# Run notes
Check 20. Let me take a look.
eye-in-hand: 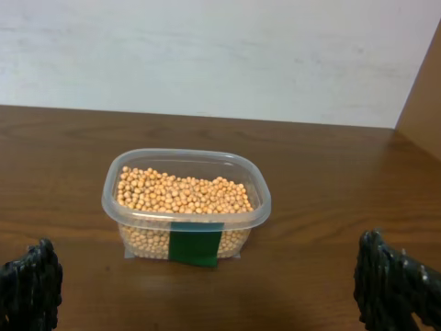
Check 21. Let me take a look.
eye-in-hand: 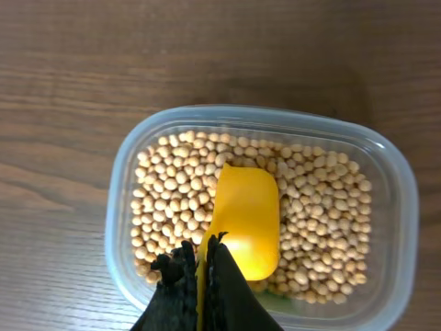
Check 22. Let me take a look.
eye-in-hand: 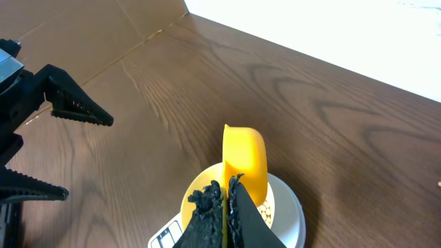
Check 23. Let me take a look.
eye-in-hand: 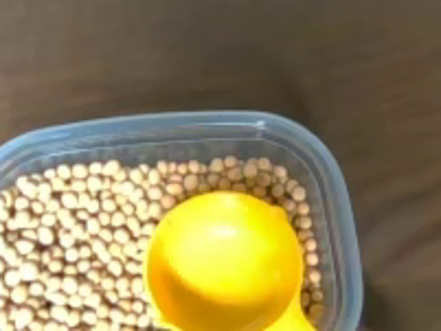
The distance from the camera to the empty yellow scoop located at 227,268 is twenty-nine centimetres.
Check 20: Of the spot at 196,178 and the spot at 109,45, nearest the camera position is the spot at 196,178.
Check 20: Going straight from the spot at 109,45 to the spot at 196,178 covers thirty-four centimetres.
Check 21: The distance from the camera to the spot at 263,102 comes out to twenty-four centimetres.
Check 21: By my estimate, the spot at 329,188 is nineteen centimetres from the camera.
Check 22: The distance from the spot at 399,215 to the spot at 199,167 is thirty centimetres.
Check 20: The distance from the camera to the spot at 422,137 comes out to sixty-five centimetres.
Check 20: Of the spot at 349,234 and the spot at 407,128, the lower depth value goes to the spot at 349,234.
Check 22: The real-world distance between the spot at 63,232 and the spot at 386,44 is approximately sixty-seven centimetres.
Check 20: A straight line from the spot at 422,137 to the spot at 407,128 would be four centimetres long.
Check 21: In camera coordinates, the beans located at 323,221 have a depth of nineteen centimetres.
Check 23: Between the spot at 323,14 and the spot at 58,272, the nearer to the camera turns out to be the spot at 58,272.
